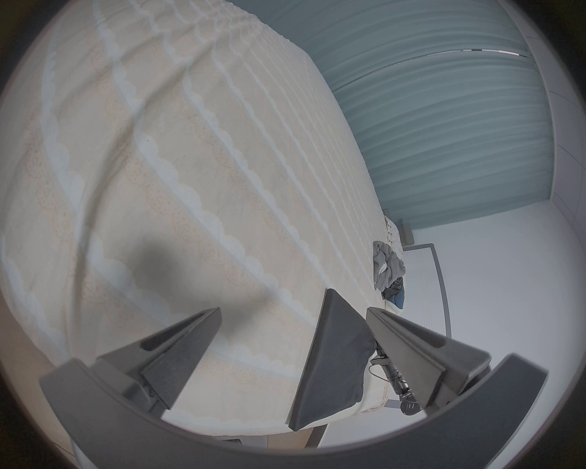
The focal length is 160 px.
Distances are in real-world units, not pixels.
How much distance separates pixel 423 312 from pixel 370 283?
99.8 centimetres

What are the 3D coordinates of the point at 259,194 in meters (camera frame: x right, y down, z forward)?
(-0.037, -0.046, 0.176)

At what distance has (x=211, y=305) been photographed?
0.368 ft

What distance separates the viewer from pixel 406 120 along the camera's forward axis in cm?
94.6

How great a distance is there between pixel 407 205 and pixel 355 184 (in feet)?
4.309

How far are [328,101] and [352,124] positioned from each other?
2.192 ft

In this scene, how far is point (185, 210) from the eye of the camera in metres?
0.109

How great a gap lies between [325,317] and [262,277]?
5.42 inches

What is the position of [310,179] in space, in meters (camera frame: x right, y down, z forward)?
(0.034, -0.102, 0.280)

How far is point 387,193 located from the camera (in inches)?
57.24

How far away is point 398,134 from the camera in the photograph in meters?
1.051

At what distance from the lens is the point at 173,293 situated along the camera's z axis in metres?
0.091

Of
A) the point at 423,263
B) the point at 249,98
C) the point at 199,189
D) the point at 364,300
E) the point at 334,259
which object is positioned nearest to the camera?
the point at 199,189

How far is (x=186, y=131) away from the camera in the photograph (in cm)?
11.2

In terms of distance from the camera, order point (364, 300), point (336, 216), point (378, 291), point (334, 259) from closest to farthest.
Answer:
point (334, 259), point (336, 216), point (364, 300), point (378, 291)

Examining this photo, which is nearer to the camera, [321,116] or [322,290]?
[322,290]

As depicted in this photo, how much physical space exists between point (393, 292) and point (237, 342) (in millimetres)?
830

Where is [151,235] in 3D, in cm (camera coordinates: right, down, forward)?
(-9.6, 0.0, 8.6)

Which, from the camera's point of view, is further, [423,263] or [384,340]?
[423,263]

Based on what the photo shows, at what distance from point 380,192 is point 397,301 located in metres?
1.177

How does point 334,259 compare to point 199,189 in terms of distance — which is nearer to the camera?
point 199,189

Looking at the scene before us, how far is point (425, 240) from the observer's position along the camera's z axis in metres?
1.419

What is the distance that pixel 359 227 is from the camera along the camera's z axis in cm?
50.1
